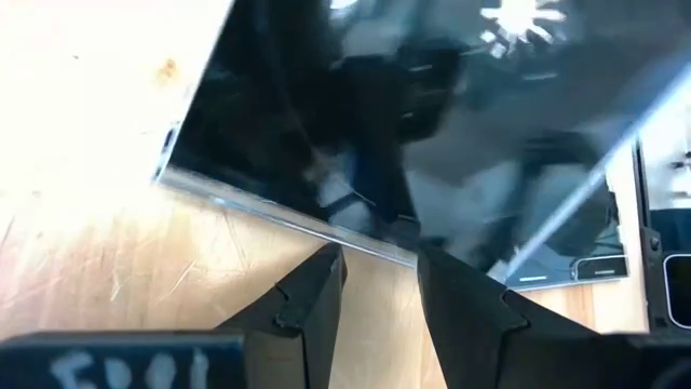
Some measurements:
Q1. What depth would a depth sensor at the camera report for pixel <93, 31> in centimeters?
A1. 8.3 centimetres

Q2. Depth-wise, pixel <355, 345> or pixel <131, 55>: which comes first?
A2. pixel <131, 55>

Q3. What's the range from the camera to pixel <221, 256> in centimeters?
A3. 9.3 centimetres

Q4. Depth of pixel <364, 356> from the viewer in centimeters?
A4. 11.0 centimetres

